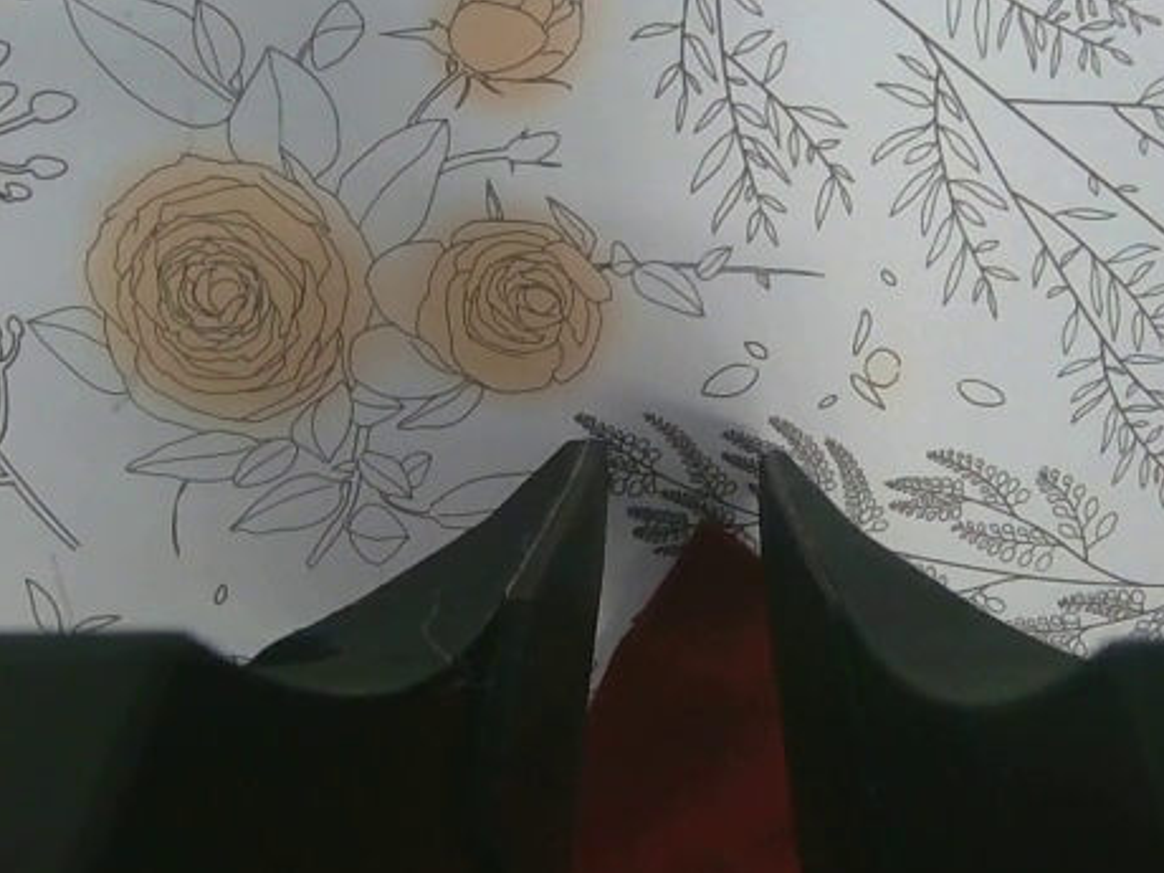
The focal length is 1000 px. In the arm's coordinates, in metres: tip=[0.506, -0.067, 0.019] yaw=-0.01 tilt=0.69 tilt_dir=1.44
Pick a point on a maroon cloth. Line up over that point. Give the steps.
Maroon cloth: pixel (684, 854)
Where the gripper would land: (672, 463)
Offset right in the image ≈ 0.001 m
Offset up in the image ≈ -0.063 m
Image right, in the arm's axes = (cos(yaw), sin(yaw)) = (cos(-0.01), sin(-0.01)) = (1.000, -0.010)
Image up, in the arm's axes = (-sin(yaw), cos(yaw)) = (0.010, 1.000)
Move = offset right * image right + offset up * image up = 0.001 * (1.000, -0.010) + (-0.063) * (0.010, 1.000) = (0.000, -0.063) m
Target = tip + move = (0.506, -0.067) + (0.000, -0.063) = (0.506, -0.130) m
Distance to move = sqrt(0.000^2 + (-0.063)^2) = 0.063 m
Lined up before moving (within 0.02 m)? 0.063 >= 0.02, so no
